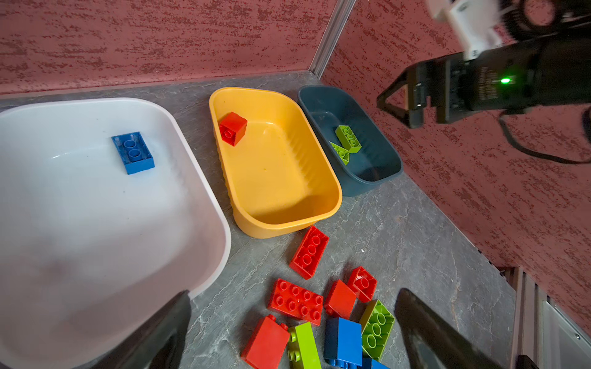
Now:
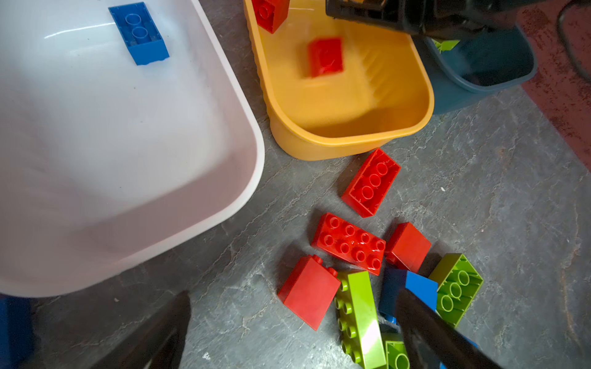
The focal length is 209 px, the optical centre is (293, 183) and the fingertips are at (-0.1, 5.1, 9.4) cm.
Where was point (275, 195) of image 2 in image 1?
[237, 269]
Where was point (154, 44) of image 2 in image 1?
[145, 161]
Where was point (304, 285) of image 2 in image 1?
[262, 340]
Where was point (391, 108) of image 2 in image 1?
[321, 195]
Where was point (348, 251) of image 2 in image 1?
[295, 308]
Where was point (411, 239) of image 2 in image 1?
[342, 293]
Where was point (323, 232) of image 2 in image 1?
[276, 294]
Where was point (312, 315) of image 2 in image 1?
[269, 365]
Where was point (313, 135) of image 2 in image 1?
[262, 223]
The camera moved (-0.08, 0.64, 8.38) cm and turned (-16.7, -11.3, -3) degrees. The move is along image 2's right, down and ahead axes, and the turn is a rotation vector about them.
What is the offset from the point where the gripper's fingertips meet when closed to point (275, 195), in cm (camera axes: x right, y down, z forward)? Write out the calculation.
Same point in image 1: (237, 269)
Lens distortion: small
Corrected for the turn = (237, 269) rotated by (16.7, 11.3, 3) degrees = (280, 200)
Shift in x = 280 − 275 = 5 px, too small to triangulate
Depth by eye ≈ 20.8 cm
Right of the camera = (x − centre x) × depth ÷ focal length = (275 − 293) × 20.8 ÷ 209 = -1.8 cm
Down from the camera = (y − centre y) × depth ÷ focal length = (195 − 183) × 20.8 ÷ 209 = 1.2 cm
Offset = (right, down, depth) − fingertips = (-1.8, 1.2, 20.8) − (-0.1, 5.1, 9.4) = (-1.7, -3.9, 11.4) cm
Between the fingers? no
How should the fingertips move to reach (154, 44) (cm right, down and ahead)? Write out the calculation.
Same point in image 1: (145, 161)
Lens distortion: small, but non-square pixels can throw off triangulation
Depth by eye ≈ 19.8 cm
Right of the camera ≈ -13.2 cm
Down from the camera ≈ -12.4 cm
Offset = (right, down, depth) − fingertips = (-13.2, -12.4, 19.8) − (-0.1, 5.1, 9.4) = (-13.1, -17.5, 10.4) cm
Between the fingers? no
